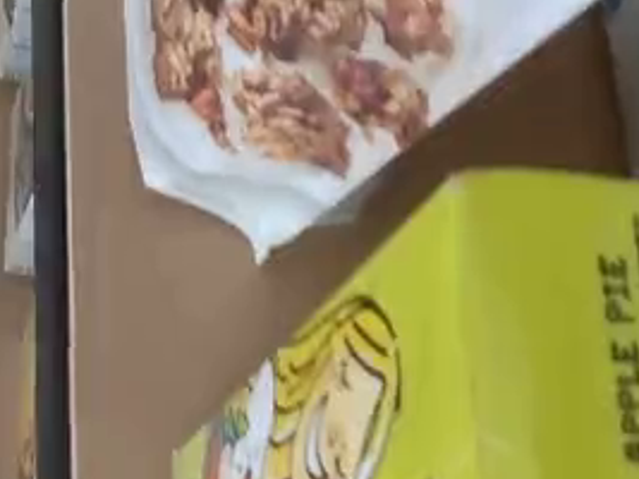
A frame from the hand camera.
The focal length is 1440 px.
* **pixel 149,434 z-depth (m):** 0.324
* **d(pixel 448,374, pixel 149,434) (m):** 0.150
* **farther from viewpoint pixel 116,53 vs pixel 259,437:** pixel 116,53
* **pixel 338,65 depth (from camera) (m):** 0.280
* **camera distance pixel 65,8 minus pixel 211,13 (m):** 0.059
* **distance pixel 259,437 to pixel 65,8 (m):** 0.150
